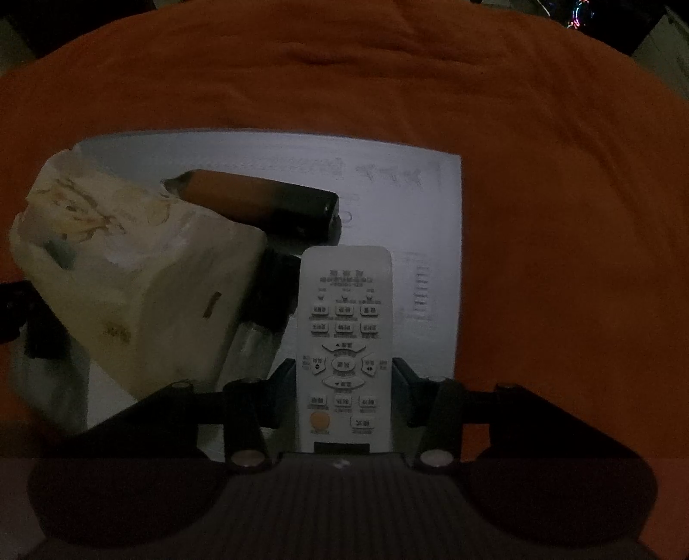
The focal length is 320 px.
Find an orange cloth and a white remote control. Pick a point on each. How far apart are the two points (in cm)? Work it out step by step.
Orange cloth: at (572, 142), depth ≈ 23.3 cm
White remote control: at (345, 284), depth ≈ 13.2 cm
Difference across the image ≈ 26.9 cm
Depth difference = 23.3 - 13.2 = 10.1 cm
Total distance = √(difference across the image² + depth difference²) = √(26.9² + 10.1²) = 28.7 cm
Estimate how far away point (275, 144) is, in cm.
19.9
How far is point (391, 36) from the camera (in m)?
0.260
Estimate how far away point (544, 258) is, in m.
0.214
